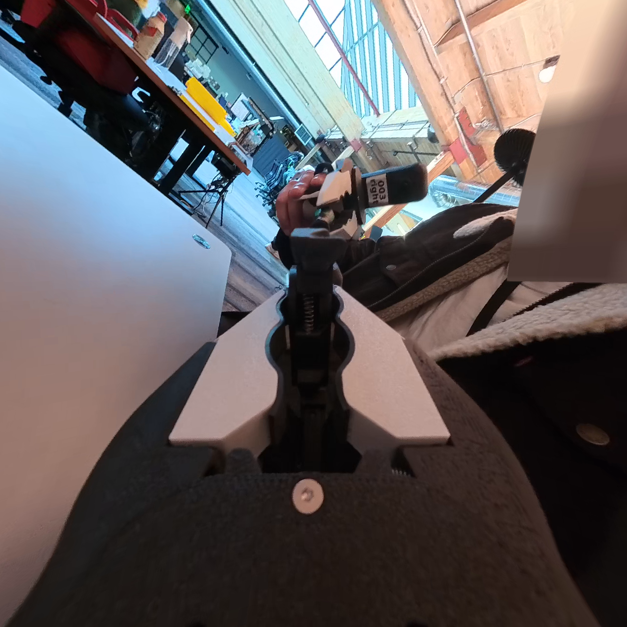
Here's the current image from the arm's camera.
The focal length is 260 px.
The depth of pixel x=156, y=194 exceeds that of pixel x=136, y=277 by 18 cm.
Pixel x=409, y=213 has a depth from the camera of 499 cm.
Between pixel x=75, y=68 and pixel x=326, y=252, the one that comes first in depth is pixel x=326, y=252.
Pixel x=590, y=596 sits 13 cm from the camera.
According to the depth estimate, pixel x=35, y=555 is 12 cm from the camera.
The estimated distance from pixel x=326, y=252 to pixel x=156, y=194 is 51 cm.
